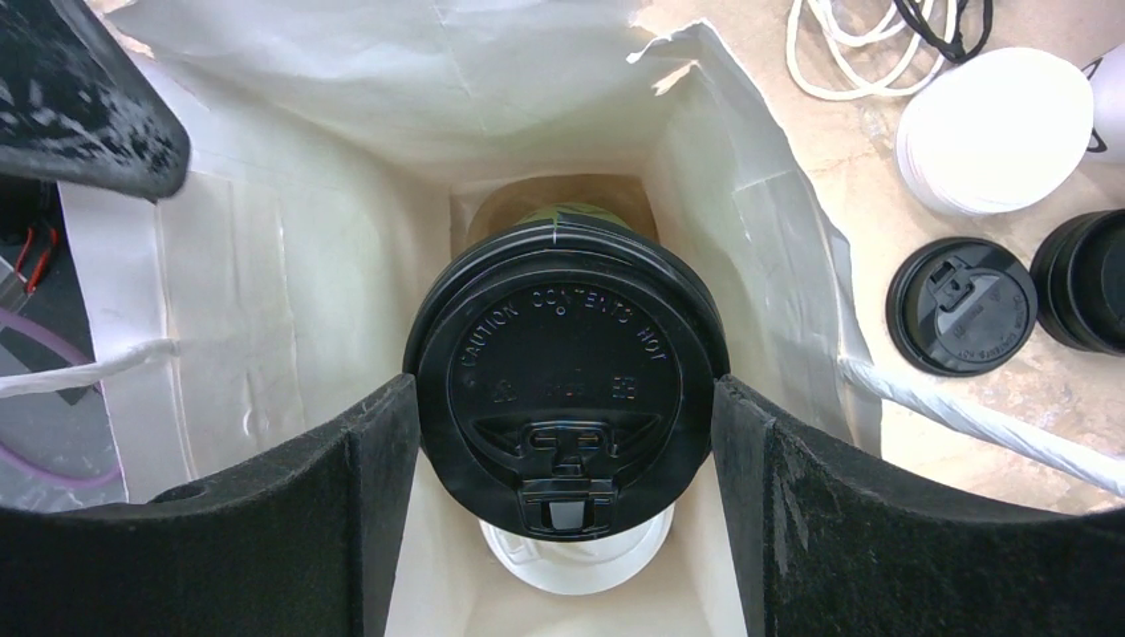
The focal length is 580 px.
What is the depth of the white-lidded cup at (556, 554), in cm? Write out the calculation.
Real span ≈ 6.9 cm
Edges: (499, 560), (659, 546)
Apparent span = √((659 − 499)² + (560 − 546)²) = 161 px
Depth = focal length × real span ÷ apparent span = 580 × 6.9 ÷ 161 = 24.9 cm
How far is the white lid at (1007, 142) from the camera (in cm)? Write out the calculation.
Real span ≈ 8.6 cm
Edges: (967, 65), (1037, 200)
Apparent span = √((1037 − 967)² + (200 − 65)²) = 152 px
Depth = focal length × real span ÷ apparent span = 580 × 8.6 ÷ 152 = 32.8 cm
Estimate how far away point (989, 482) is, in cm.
37.6
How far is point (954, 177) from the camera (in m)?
0.32
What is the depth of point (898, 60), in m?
0.35
